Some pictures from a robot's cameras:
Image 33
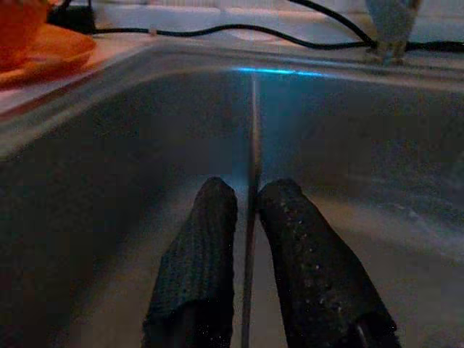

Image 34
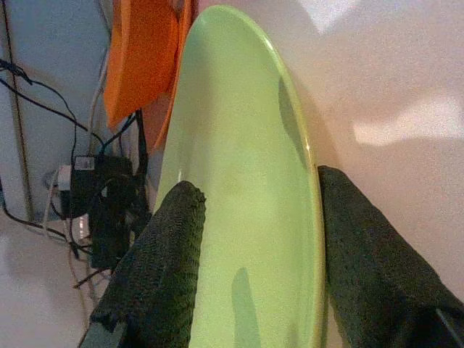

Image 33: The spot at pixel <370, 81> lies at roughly 10.6 inches from the camera.
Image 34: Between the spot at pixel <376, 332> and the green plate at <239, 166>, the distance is 4.4 inches.
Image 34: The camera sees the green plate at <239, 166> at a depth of 6.5 inches.
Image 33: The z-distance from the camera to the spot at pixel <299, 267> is 2.4 inches.
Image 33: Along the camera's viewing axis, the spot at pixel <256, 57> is 12.3 inches out.
